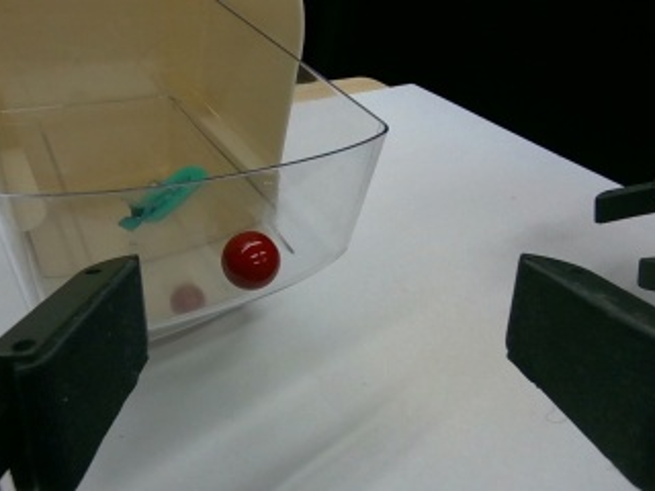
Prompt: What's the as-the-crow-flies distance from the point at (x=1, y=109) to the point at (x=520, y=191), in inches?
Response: 18.4 inches

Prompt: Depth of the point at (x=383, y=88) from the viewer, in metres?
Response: 0.722 metres

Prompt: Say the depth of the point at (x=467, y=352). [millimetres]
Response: 298 millimetres

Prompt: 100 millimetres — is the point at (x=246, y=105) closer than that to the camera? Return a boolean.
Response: false

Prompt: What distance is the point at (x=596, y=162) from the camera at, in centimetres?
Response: 95.9 centimetres

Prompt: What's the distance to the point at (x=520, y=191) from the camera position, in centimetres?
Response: 48.7 centimetres

